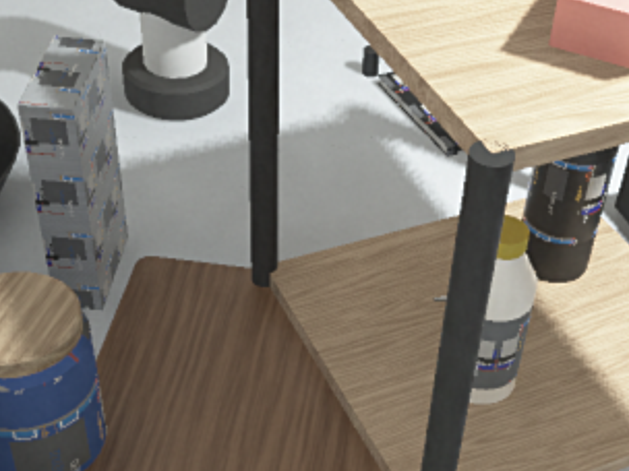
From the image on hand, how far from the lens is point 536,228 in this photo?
84.3 cm

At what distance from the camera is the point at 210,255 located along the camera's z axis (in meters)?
0.901

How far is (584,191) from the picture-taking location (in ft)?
2.647

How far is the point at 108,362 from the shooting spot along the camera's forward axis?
2.641ft

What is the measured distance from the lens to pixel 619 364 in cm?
79.7

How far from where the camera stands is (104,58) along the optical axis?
31.56 inches

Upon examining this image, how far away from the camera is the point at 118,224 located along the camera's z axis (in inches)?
34.61

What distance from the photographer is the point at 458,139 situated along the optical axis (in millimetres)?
522
